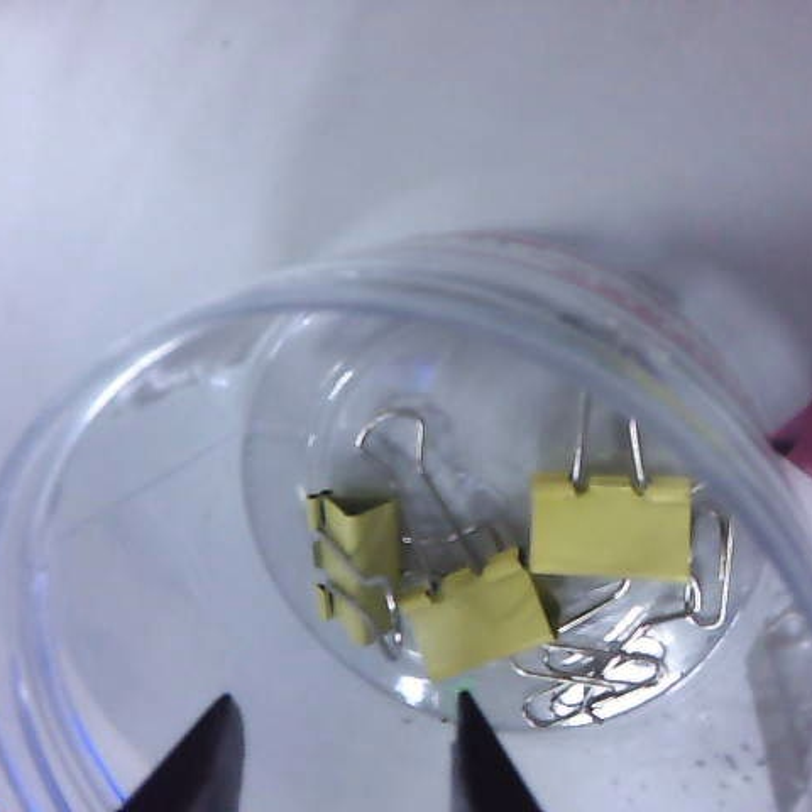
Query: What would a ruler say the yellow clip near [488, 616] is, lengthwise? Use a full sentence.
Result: A ruler laid along the yellow clip near [488, 616] would read about 2.5 centimeters.
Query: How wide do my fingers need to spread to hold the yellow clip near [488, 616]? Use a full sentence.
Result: Measured across, the yellow clip near [488, 616] comes to 1.7 centimeters.
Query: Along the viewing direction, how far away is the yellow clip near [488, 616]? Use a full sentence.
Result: The range from the camera to the yellow clip near [488, 616] is 14.1 centimeters.
